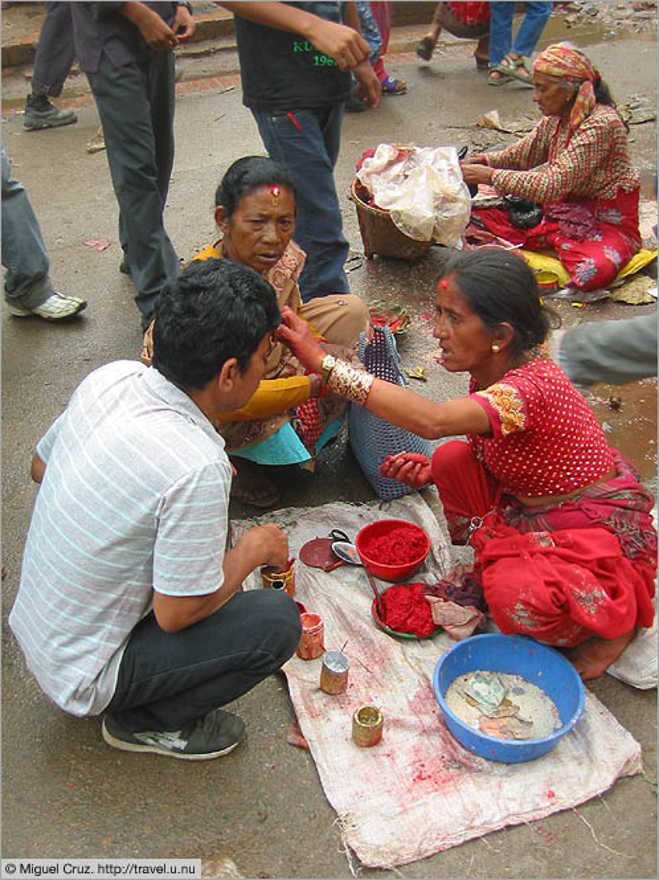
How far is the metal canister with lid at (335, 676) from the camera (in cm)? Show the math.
Edges: (336, 651), (332, 696)
Actual size ≈ 14.1 cm
Size in the image = √((336 − 332)² + (696 − 651)²) = 45 px
Focal length ≈ 800 px
Depth = focal length × actual size / size in the image = 800 × 14.1 / 45 = 250.7 cm
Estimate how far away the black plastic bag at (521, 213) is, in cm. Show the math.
Edges: (507, 212), (542, 213)
Actual size ≈ 21.7 cm
Size in the image = √((542 − 507)² + (213 − 212)²) = 35 px
Depth = focal length × actual size / size in the image = 800 × 21.7 / 35 = 496.0 cm
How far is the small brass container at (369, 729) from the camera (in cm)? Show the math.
Edges: (367, 705), (367, 748)
Actual size ≈ 12.6 cm
Size in the image = 748 − 705 = 43 px
Depth = focal length × actual size / size in the image = 800 × 12.6 / 43 = 234.4 cm
